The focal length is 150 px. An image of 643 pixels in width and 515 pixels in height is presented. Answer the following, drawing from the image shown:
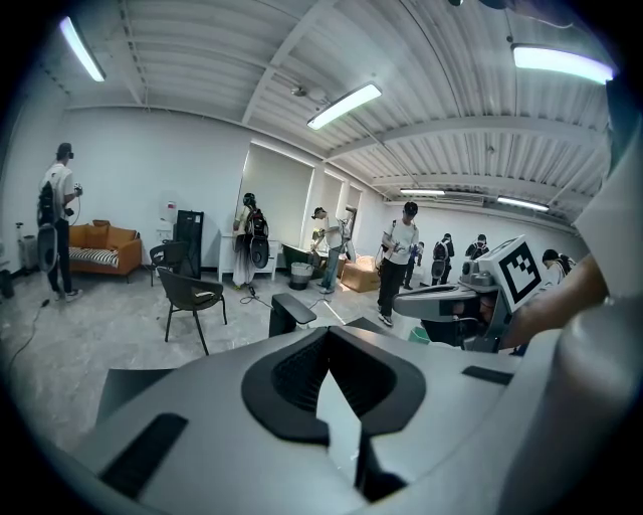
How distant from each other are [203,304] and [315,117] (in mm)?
2465

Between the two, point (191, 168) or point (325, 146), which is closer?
point (191, 168)

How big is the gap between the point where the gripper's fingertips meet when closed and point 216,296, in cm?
136.0

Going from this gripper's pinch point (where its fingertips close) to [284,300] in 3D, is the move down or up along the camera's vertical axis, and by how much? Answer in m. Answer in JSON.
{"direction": "down", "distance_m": 0.039}

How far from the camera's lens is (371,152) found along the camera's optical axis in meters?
2.797

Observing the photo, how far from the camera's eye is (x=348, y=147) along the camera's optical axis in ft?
8.738

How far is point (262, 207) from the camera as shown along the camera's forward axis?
112.47 inches

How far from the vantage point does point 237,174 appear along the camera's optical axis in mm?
2351

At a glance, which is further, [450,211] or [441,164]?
[450,211]

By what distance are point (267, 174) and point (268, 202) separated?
0.571 meters

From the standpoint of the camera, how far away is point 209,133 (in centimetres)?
180.7

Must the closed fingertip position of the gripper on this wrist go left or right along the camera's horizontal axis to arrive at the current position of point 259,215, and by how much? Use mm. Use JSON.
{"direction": "left", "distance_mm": 931}

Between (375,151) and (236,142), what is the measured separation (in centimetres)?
270.4

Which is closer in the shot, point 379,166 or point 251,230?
point 251,230

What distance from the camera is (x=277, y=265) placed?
314.4cm

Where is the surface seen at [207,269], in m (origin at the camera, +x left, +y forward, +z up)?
(2.093, 2.365, -0.291)

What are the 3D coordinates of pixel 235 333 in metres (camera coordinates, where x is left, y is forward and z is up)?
(0.840, 1.247, -0.776)

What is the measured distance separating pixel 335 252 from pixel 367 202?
9.207 feet

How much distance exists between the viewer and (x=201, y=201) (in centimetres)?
207.7

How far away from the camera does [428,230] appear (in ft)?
12.879

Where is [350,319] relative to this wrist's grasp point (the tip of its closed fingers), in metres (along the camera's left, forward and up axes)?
(-0.366, 1.849, -0.853)

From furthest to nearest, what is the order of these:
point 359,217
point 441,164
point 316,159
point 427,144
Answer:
point 359,217 → point 316,159 → point 441,164 → point 427,144

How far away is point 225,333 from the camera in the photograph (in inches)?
47.44

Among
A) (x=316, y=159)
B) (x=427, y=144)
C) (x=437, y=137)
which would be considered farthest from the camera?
(x=316, y=159)

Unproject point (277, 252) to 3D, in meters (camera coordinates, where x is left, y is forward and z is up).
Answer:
(0.836, 2.757, 0.003)

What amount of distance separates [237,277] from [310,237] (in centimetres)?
204.8

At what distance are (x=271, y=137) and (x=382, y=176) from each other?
3037 millimetres
